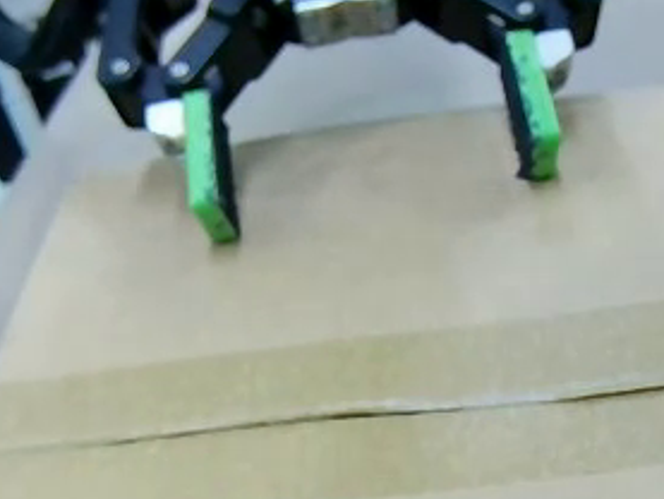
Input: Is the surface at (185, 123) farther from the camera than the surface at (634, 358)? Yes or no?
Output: Yes.
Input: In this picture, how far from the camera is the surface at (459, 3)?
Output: Roughly 28.9 centimetres.
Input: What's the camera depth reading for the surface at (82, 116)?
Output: Roughly 58.6 centimetres.
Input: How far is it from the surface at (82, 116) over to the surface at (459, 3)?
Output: Roughly 36.6 centimetres.
